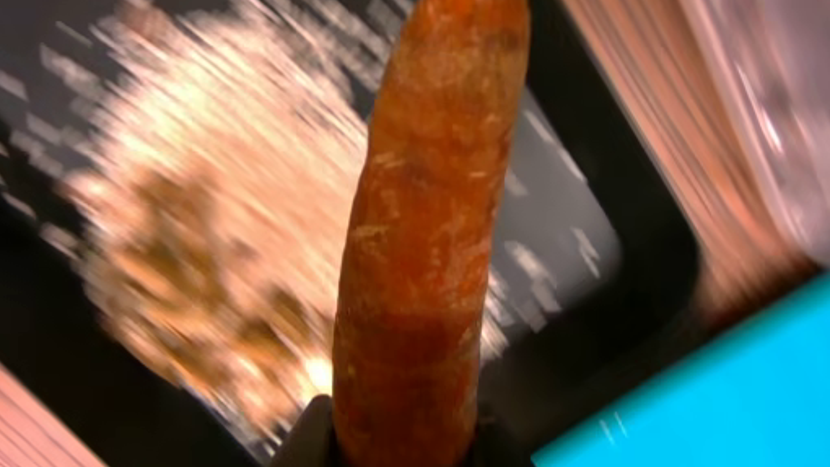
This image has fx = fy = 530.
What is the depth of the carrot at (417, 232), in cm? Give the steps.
True size ≈ 2.0 cm
Opposite edges: (350, 223), (490, 242)
Size in pixels = sqrt((490 - 350)^2 + (242 - 223)^2) = 141 px
Depth = focal length * true size / size in pixels = 530 * 2.0 / 141 = 7.5 cm
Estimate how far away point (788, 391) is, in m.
0.207
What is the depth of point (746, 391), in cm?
20.7
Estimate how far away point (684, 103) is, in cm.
18.1
